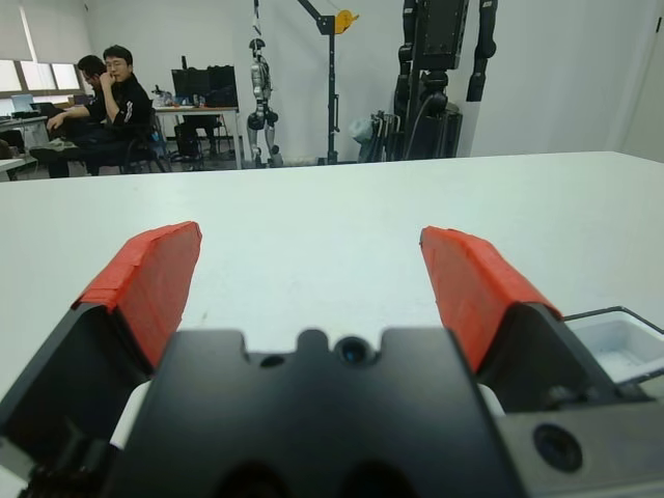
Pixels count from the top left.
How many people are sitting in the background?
Two people
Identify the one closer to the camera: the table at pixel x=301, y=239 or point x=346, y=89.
The table at pixel x=301, y=239
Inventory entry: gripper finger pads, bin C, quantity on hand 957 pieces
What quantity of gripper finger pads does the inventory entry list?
957 pieces
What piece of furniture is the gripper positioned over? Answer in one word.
Table
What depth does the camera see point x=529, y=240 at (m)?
Around 0.356 meters
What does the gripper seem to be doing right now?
Waiting open, holding nothing
